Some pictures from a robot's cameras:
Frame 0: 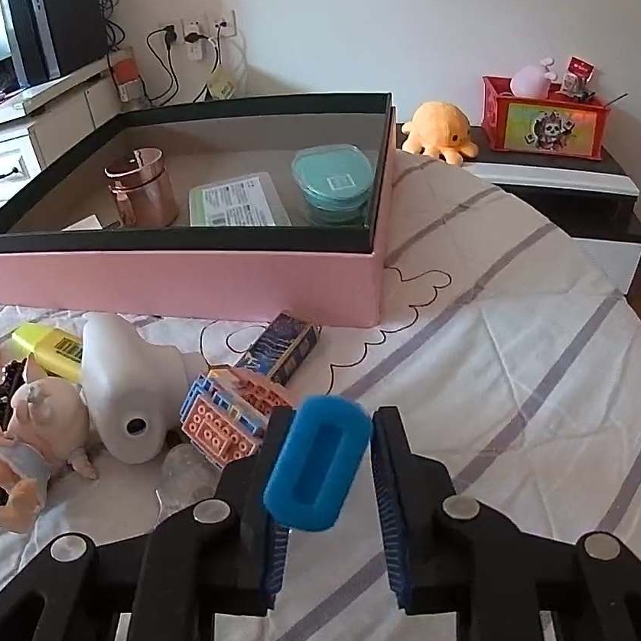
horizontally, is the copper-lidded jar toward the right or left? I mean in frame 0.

left

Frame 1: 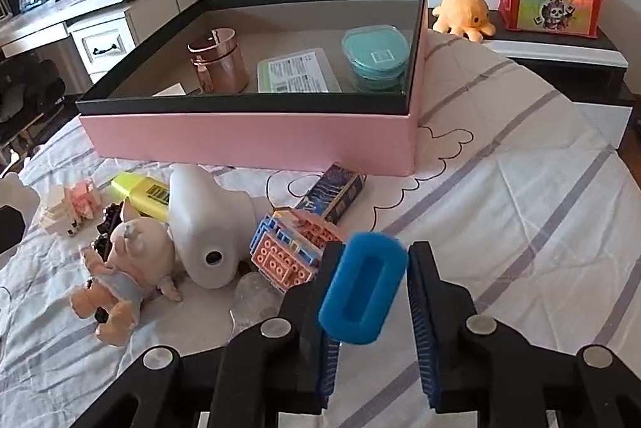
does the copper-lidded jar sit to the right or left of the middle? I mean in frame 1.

left

